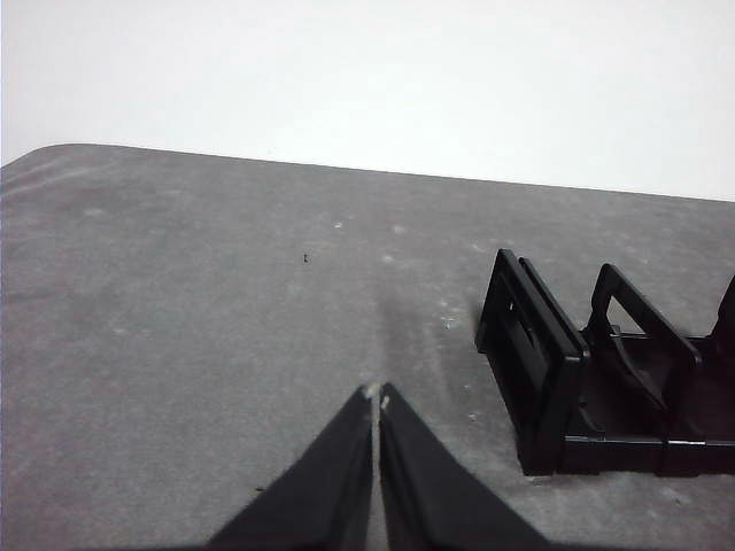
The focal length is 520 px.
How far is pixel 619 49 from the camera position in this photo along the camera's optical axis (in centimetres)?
66.5

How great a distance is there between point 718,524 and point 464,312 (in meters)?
0.211

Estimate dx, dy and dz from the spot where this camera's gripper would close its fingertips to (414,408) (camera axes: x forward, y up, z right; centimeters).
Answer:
(19.6, -5.1, 2.2)

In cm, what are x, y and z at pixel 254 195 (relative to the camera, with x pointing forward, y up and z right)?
(59.9, 9.3, -14.0)

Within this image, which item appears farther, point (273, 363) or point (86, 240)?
point (86, 240)

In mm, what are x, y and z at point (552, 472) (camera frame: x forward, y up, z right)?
(284, -106, 96)

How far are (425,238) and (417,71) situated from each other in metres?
0.257

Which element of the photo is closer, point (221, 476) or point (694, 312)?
point (221, 476)

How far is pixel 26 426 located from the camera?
27.5cm

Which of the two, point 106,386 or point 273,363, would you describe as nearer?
point 106,386

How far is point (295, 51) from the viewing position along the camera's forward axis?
0.655 metres

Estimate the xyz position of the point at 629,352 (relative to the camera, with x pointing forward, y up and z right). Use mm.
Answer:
(373, -55, 181)

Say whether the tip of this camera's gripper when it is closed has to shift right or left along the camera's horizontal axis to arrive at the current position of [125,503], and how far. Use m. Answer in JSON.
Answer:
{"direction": "left", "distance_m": 0.117}

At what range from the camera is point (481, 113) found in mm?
699

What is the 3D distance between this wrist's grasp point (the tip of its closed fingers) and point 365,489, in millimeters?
22

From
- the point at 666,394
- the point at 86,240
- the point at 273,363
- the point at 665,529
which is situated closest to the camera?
the point at 665,529

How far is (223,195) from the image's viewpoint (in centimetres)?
59.0

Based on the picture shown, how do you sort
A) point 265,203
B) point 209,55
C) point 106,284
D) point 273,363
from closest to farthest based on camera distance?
point 273,363, point 106,284, point 265,203, point 209,55

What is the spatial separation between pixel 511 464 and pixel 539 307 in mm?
88

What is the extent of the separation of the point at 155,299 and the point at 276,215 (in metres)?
0.192

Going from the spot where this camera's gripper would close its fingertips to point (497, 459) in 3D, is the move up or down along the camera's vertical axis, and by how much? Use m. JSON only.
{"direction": "down", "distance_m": 0.072}

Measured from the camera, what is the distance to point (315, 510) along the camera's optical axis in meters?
0.074

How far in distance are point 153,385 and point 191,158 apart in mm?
448

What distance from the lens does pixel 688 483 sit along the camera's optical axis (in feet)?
0.948

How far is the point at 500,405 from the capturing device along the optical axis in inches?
12.96

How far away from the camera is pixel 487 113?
27.53 inches

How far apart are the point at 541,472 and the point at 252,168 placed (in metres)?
0.530
